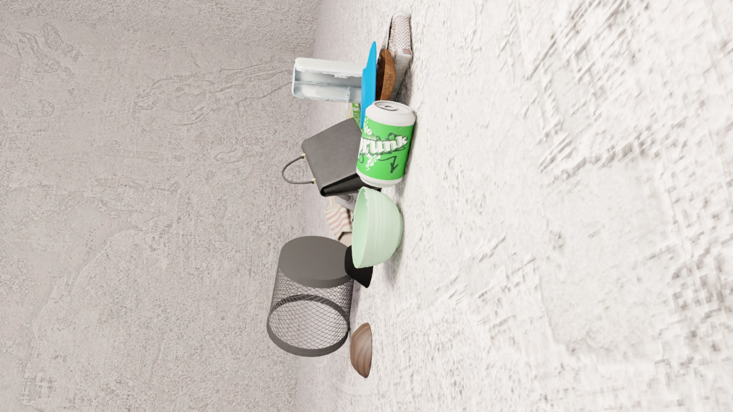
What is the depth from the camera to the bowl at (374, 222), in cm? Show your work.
Edges: (365, 186), (362, 268)
Actual span across the view ≈ 14.9 cm
Span in the image = √((365 - 362)² + (268 - 186)²) = 82 px
Focal length ≈ 530 px
Depth = focal length × actual span / span in the image = 530 × 14.9 / 82 = 96.3 cm
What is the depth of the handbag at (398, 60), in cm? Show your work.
Edges: (406, 12), (384, 99)
Actual span across the view ≈ 18.0 cm
Span in the image = √((406 - 384)² + (99 - 12)²) = 90 px
Depth = focal length × actual span / span in the image = 530 × 18.0 / 90 = 106.0 cm
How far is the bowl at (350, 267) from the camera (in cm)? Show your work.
Edges: (344, 256), (371, 281)
Actual span across the view ≈ 8.6 cm
Span in the image = √((371 - 344)² + (281 - 256)²) = 37 px
Depth = focal length × actual span / span in the image = 530 × 8.6 / 37 = 123.2 cm
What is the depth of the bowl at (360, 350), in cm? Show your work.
Edges: (364, 323), (364, 377)
Actual span across the view ≈ 12.1 cm
Span in the image = 377 - 323 = 54 px
Depth = focal length × actual span / span in the image = 530 × 12.1 / 54 = 118.8 cm
